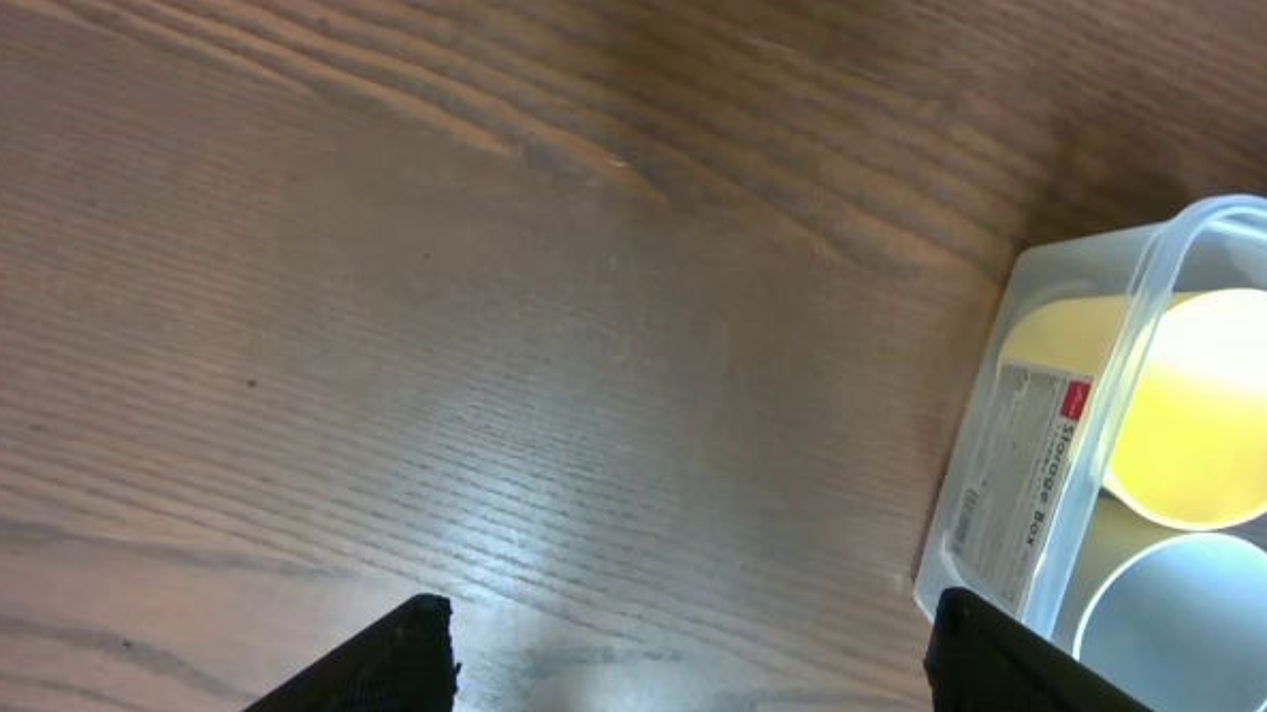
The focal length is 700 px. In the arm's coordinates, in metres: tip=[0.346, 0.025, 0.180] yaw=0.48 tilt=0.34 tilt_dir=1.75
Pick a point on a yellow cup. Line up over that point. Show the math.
Yellow cup: pixel (1229, 423)
Where the gripper would land: (627, 402)
Error right in the picture ≈ 0.196 m
Error up in the picture ≈ 0.004 m
Picture right, in the arm's axes = (cos(yaw), sin(yaw)) = (cos(0.48), sin(0.48)) = (0.887, 0.462)
Picture up, in the arm's axes = (-sin(yaw), cos(yaw)) = (-0.462, 0.887)
Move = error right * picture right + error up * picture up = 0.196 * (0.887, 0.462) + 0.004 * (-0.462, 0.887) = (0.172, 0.094) m
New position = tip + move = (0.346, 0.025) + (0.172, 0.094) = (0.518, 0.119) m
Distance to move = sqrt(0.172^2 + 0.094^2) = 0.196 m
Lined up to begin with (within 0.02 m)? 0.196 >= 0.02, so no
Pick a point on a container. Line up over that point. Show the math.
Container: pixel (1242, 241)
Where the gripper would land: (627, 402)
Error right in the picture ≈ 0.178 m
Error up in the picture ≈ 0.062 m
Picture right, in the arm's axes = (cos(yaw), sin(yaw)) = (cos(0.48), sin(0.48)) = (0.887, 0.462)
Picture up, in the arm's axes = (-sin(yaw), cos(yaw)) = (-0.462, 0.887)
Move = error right * picture right + error up * picture up = 0.178 * (0.887, 0.462) + 0.062 * (-0.462, 0.887) = (0.129, 0.137) m
New position = tip + move = (0.346, 0.025) + (0.129, 0.137) = (0.475, 0.162) m
Distance to move = sqrt(0.129^2 + 0.137^2) = 0.188 m
Lined up to begin with (within 0.02 m)? 0.188 >= 0.02, so no
